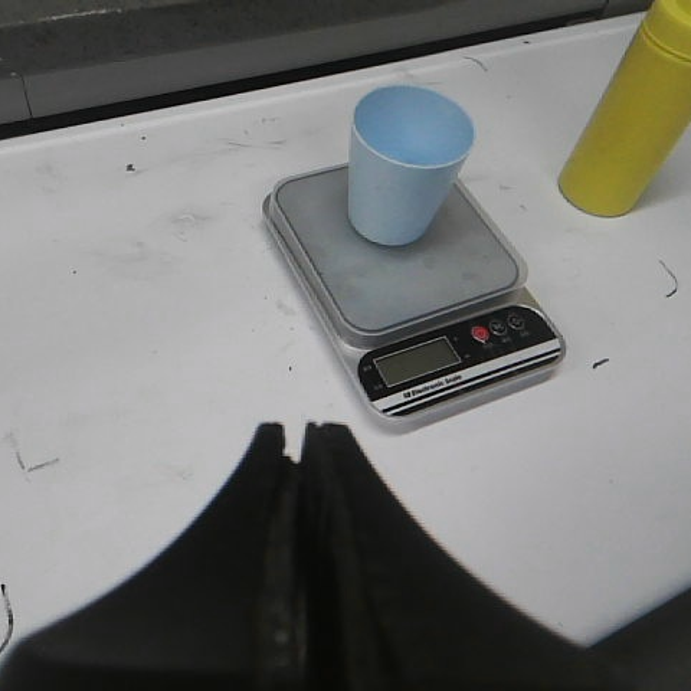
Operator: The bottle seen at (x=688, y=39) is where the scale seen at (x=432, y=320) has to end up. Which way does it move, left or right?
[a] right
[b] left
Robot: [a]
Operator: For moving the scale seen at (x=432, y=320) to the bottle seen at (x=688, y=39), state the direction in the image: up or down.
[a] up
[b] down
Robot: [a]
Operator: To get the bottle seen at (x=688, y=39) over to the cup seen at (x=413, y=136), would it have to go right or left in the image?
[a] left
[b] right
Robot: [a]
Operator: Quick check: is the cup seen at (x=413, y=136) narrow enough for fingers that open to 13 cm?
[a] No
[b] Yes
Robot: [b]
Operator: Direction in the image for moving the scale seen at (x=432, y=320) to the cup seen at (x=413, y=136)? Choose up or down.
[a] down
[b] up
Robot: [b]
